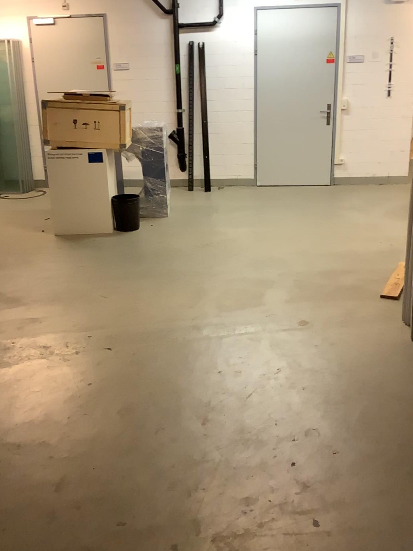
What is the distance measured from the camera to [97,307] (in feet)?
13.7

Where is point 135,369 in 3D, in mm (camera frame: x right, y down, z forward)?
(-403, 534, 3333)

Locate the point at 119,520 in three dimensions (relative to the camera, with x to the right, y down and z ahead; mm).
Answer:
(-331, 925, 2254)

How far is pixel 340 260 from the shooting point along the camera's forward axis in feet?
16.1

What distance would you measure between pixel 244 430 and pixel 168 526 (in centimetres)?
66

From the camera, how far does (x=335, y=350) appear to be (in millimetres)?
3443

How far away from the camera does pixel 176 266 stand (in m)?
4.97

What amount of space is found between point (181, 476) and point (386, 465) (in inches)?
33.8

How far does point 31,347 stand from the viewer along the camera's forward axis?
3.61m

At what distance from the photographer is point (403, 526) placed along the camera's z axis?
2164mm

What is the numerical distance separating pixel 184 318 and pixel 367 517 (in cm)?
202

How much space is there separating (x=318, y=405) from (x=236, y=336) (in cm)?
89

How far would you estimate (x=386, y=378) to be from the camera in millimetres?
3122

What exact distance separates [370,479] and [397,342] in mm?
1283

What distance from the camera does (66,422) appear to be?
287cm

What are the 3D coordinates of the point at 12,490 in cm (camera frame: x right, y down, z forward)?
(-79, 88, 244)

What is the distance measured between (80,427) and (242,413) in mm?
779

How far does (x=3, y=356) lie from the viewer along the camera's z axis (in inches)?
138
